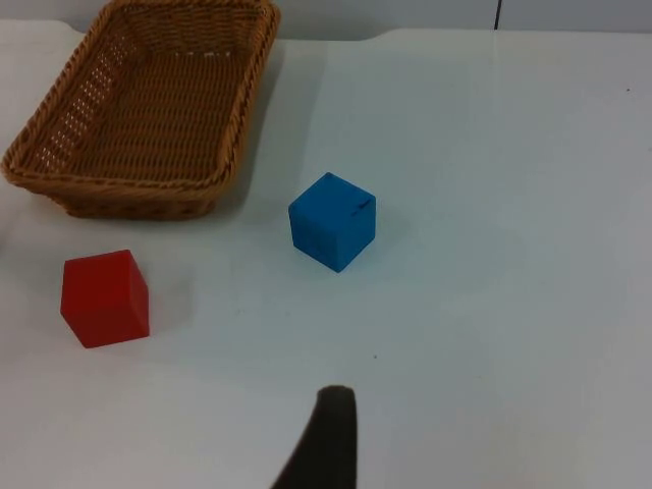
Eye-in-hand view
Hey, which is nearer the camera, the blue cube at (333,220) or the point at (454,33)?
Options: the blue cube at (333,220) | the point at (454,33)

the blue cube at (333,220)

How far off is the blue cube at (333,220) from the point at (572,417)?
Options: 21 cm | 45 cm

21 cm

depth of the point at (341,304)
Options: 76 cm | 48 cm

48 cm

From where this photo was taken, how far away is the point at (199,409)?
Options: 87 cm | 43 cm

43 cm

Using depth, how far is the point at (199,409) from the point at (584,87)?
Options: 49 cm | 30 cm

49 cm

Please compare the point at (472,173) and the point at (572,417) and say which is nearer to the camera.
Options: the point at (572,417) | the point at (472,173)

the point at (572,417)

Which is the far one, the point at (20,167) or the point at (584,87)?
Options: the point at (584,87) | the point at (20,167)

the point at (584,87)

